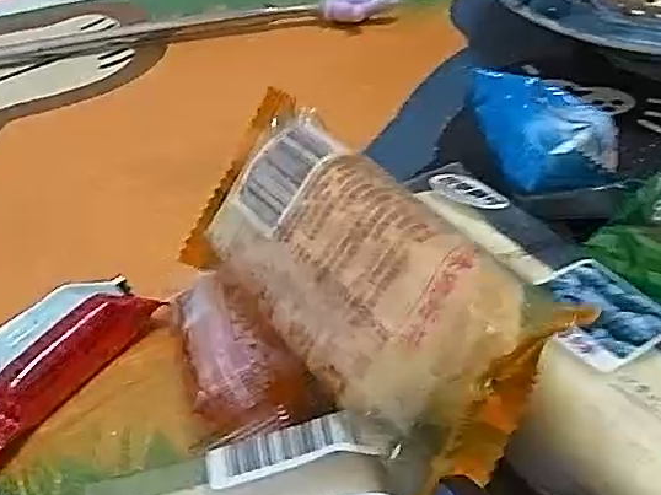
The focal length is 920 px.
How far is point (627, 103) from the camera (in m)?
0.275
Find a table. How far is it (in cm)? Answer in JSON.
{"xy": [55, 194], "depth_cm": 33.5}
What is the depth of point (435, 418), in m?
0.153
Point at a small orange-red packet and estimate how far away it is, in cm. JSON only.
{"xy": [241, 366], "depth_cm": 20.2}
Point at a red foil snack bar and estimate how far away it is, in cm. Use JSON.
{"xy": [46, 374], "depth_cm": 23.6}
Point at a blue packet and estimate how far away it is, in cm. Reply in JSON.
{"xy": [536, 127], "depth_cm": 22.9}
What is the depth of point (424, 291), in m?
0.162
